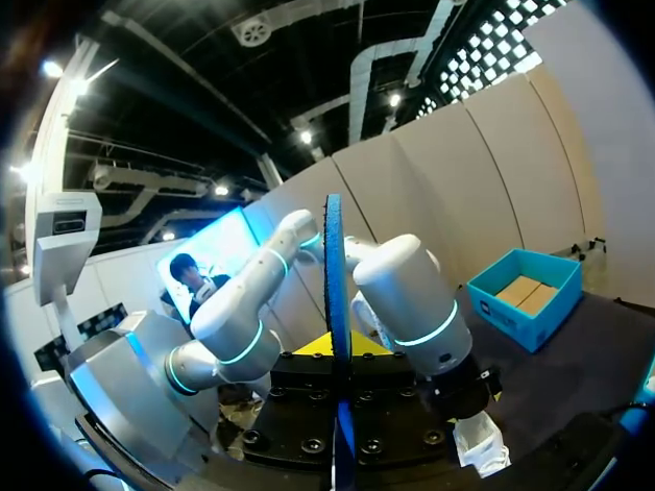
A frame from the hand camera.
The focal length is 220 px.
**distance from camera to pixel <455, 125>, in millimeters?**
1588 millimeters

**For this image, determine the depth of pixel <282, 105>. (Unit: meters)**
4.148 meters

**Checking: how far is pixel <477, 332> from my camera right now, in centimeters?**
60.9 centimeters

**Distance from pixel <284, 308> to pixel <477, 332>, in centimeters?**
190.1 centimeters

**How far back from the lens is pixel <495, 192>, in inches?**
63.2 inches

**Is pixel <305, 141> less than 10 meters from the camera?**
yep

